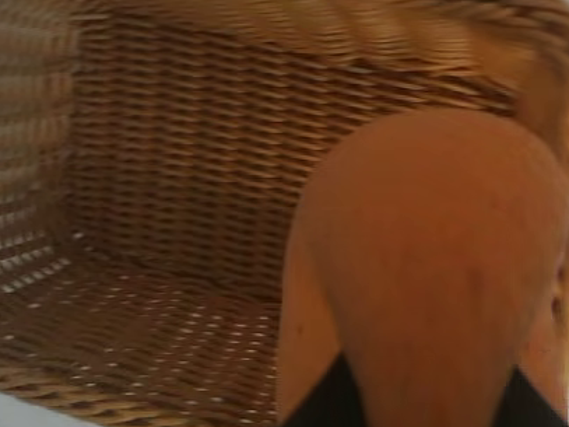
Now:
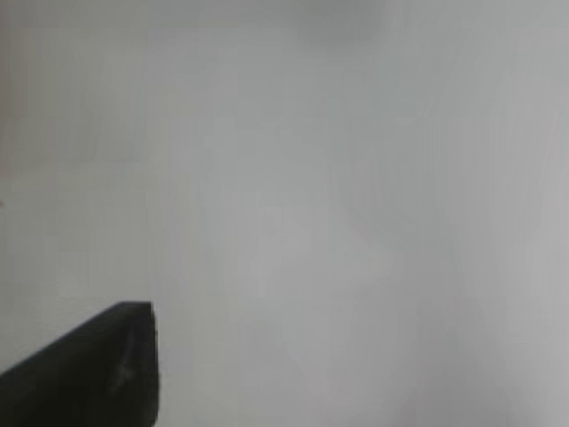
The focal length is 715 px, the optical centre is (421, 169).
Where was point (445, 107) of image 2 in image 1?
out of view
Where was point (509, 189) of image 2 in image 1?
out of view
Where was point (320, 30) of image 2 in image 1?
out of view
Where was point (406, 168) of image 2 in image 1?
out of view
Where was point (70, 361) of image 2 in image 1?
on the gripper
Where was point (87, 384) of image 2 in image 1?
on the gripper
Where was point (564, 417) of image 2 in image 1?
out of view
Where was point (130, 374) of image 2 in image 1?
on the gripper
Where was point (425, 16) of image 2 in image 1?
out of view
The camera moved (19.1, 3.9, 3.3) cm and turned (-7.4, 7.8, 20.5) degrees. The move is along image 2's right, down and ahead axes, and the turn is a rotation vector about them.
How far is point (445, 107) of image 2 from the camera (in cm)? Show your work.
In image 1: out of view, so can't triangulate
Depth by eye: about 29.3 cm
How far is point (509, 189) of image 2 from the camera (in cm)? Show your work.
In image 1: out of view, so can't triangulate
Depth by eye: about 30.1 cm
